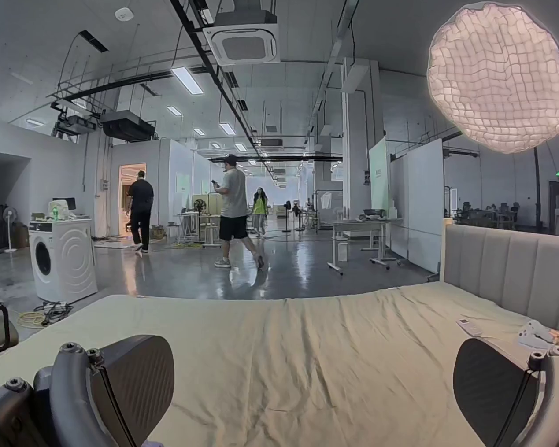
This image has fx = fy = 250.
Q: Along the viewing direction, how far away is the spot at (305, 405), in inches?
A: Depth: 19.7 in.
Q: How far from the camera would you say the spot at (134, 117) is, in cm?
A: Roughly 580.7 cm from the viewpoint.
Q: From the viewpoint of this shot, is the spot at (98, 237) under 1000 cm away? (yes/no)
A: yes
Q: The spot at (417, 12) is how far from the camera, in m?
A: Estimated at 3.366 m.
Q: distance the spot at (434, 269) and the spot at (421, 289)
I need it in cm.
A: Looks like 201.6 cm.
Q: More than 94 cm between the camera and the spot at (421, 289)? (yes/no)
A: yes
